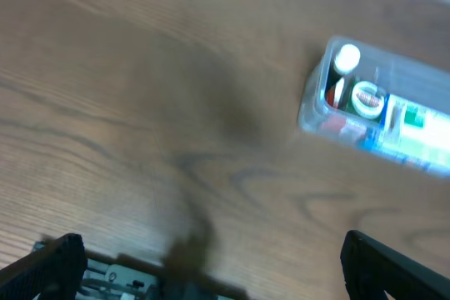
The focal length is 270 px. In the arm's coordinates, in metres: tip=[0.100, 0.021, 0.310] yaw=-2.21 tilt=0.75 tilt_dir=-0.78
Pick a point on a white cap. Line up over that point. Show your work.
White cap: pixel (348, 57)
Where the gripper would land: (176, 234)
Error right in the picture ≈ 0.235 m
Error up in the picture ≈ 0.251 m
Picture right, in the arm's axes = (cos(yaw), sin(yaw)) = (cos(-2.21), sin(-2.21)) = (-0.597, -0.803)
Picture up, in the arm's axes = (-sin(yaw), cos(yaw)) = (0.803, -0.597)
Move = error right × picture right + error up × picture up = 0.235 × (-0.597, -0.803) + 0.251 × (0.803, -0.597) = (0.061, -0.339) m
New position = tip + move = (0.100, 0.021) + (0.061, -0.339) = (0.161, -0.318) m
Distance to move = √(0.061² + (-0.339)²) = 0.344 m
Lined up already (within 0.02 m)? 0.344 ≥ 0.02, so no
